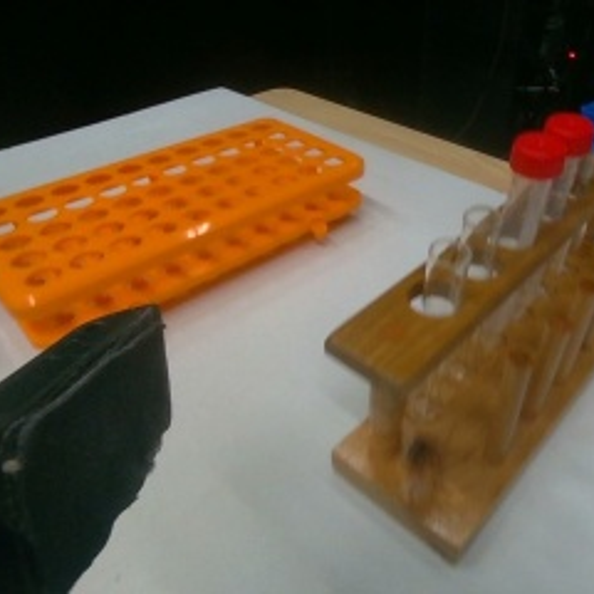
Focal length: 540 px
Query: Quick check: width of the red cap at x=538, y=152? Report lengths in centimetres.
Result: 2.0 centimetres.
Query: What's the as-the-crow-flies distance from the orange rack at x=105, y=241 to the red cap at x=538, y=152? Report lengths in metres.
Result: 0.238 metres.
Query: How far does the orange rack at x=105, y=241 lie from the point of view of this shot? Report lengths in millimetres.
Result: 304 millimetres.
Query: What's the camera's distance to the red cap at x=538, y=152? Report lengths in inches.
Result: 8.1 inches.
